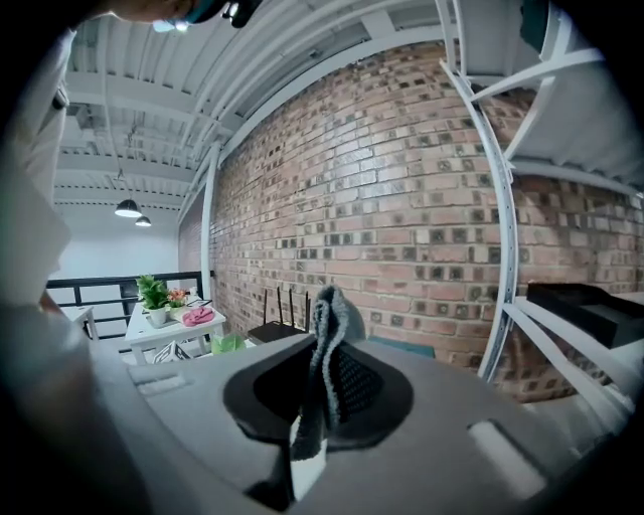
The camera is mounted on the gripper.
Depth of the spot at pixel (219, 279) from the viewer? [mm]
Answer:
1477
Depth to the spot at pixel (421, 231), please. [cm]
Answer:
45.2
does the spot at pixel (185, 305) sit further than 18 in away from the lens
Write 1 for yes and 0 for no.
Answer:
1
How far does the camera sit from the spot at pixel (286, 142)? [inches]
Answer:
32.6
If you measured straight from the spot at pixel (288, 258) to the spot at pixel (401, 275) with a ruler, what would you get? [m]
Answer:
0.568
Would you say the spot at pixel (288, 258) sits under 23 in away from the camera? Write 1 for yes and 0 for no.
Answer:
0
